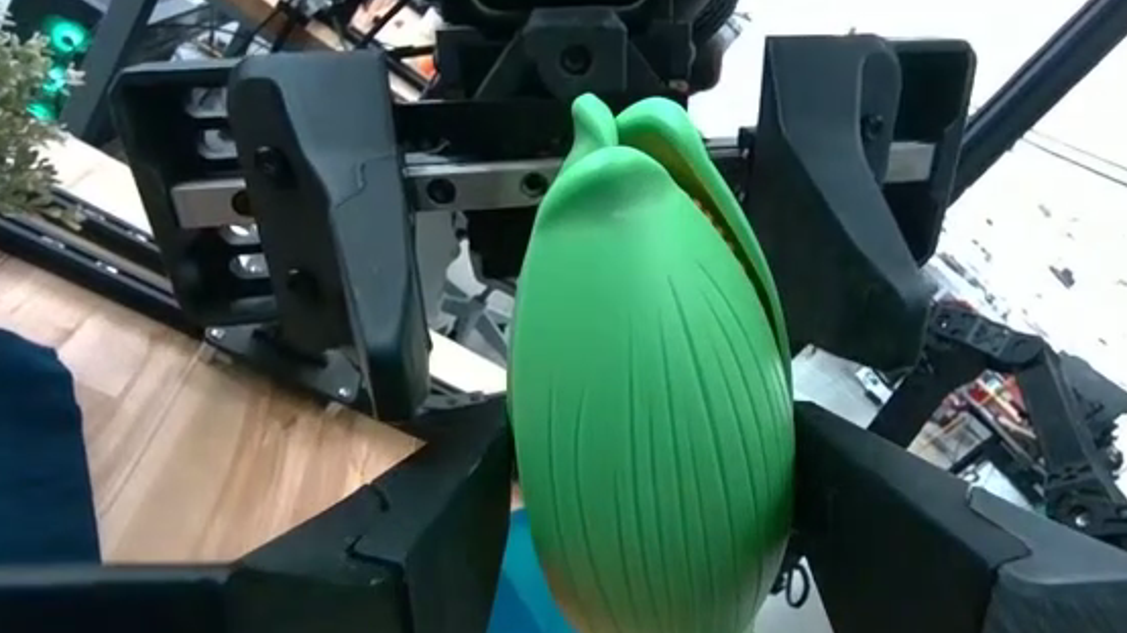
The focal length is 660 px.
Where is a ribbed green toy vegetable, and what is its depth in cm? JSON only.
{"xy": [647, 336], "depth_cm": 8.1}
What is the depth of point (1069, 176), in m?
3.808
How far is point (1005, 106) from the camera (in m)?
0.509
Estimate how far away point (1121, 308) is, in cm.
361.4
